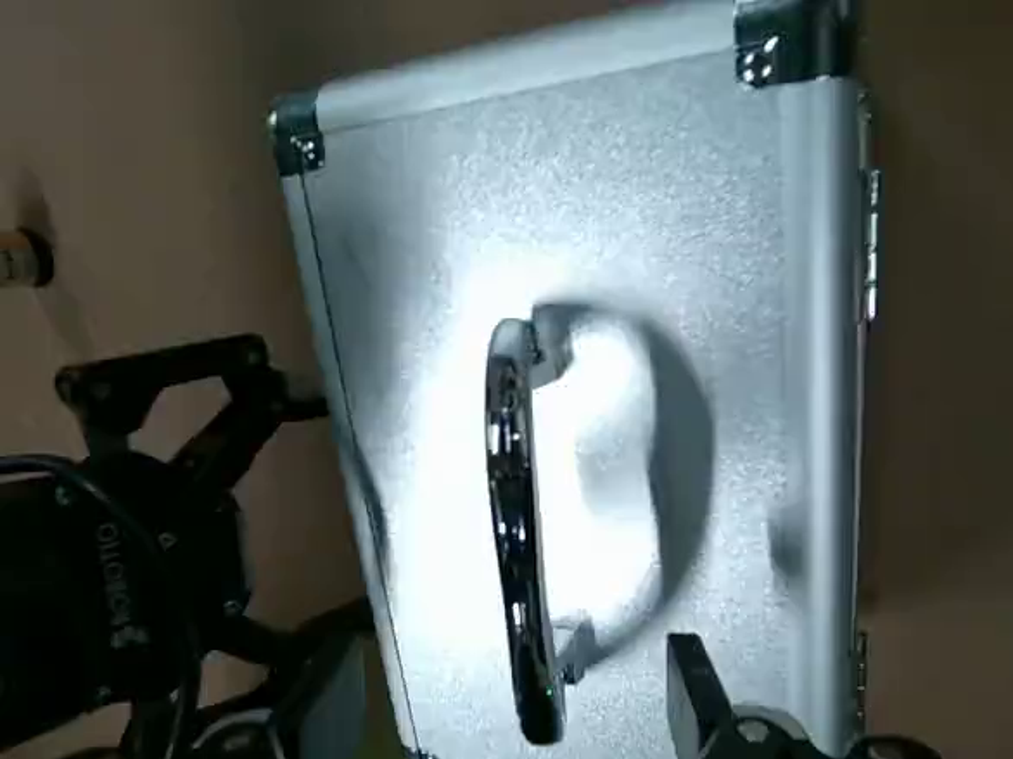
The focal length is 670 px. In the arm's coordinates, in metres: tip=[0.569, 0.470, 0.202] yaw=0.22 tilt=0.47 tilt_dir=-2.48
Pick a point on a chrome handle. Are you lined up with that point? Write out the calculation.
Chrome handle: pixel (516, 538)
Spot straight below the gripper: (522, 648)
Offset right in the image ~ -0.001 m
Offset up in the image ~ 0.029 m
Image right, in the arm's axes = (cos(yaw), sin(yaw)) = (cos(0.22), sin(0.22)) = (0.976, 0.218)
Image up, in the arm's axes = (-sin(yaw), cos(yaw)) = (-0.218, 0.976)
Move = offset right * image right + offset up * image up = -0.001 * (0.976, 0.218) + 0.029 * (-0.218, 0.976) = (-0.007, 0.028) m
Target = tip + move = (0.569, 0.470) + (-0.007, 0.028) = (0.562, 0.498) m
Length of the move = sqrt((-0.007)**2 + 0.028**2) = 0.029 m
Lined up (within 0.02 m)? 0.029 >= 0.02, so no
